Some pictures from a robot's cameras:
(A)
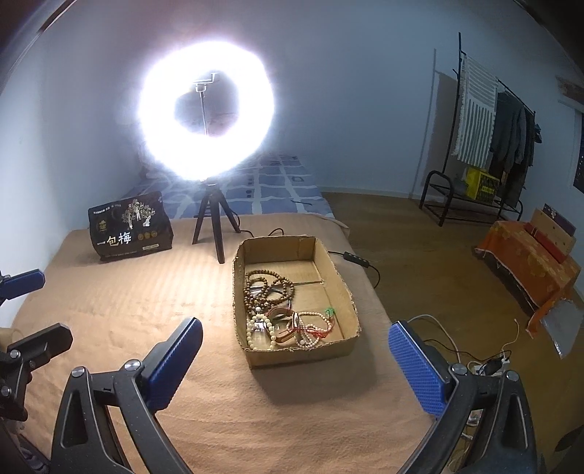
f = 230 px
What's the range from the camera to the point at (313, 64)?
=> The point at (313, 64) sits about 123.1 cm away.
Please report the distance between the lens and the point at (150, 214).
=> About 47.7 cm.
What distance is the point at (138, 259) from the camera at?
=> 48.2 cm, roughly.
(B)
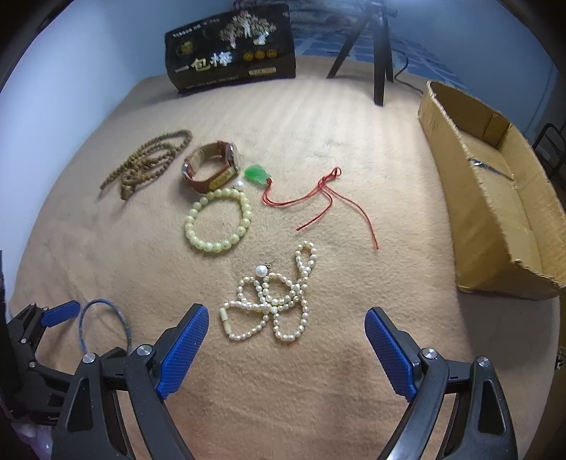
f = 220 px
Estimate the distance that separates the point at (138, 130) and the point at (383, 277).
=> roughly 42.2 cm
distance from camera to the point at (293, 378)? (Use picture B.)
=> Roughly 12.1 cm from the viewpoint.
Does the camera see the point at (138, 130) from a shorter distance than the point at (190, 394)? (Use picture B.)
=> No
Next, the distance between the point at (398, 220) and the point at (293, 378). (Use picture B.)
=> About 14.2 cm apart.
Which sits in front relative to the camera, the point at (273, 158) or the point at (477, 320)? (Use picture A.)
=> The point at (477, 320) is the nearer one.
